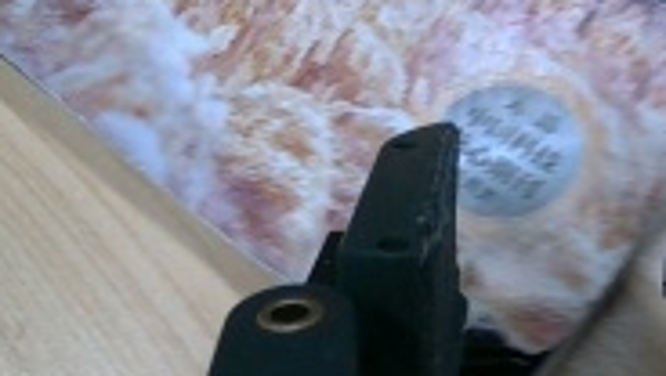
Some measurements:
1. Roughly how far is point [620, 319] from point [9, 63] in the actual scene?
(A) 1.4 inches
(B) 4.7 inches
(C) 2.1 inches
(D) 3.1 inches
(B)
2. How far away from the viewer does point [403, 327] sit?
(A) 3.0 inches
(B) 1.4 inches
(A)
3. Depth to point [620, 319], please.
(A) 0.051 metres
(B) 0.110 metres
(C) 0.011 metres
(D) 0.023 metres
(B)
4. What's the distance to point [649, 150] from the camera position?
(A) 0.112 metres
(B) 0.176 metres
(A)
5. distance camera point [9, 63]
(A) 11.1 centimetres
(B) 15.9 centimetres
(B)
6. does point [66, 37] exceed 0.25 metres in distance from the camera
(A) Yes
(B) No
(B)
